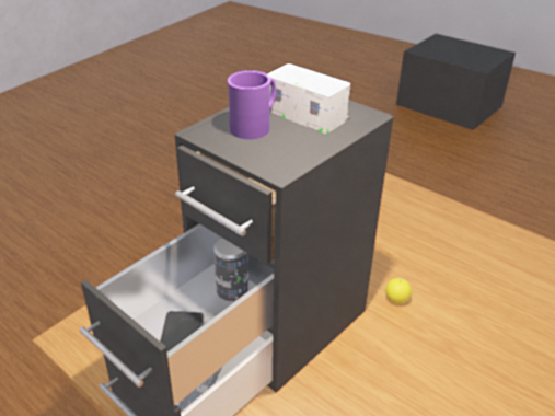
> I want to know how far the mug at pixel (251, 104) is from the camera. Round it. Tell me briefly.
Somewhere near 1.03 m.
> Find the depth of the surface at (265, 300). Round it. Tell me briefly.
1.10 m or so.
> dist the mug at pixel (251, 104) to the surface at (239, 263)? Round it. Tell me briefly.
Close to 0.31 m.
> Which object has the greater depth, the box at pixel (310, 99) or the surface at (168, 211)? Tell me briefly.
It's the surface at (168, 211).
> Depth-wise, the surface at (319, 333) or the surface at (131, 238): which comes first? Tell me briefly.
The surface at (319, 333) is nearer the lens.
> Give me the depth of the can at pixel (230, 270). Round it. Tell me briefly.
Close to 1.15 m.
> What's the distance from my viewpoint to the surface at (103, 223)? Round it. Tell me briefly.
Its depth is about 2.82 m.
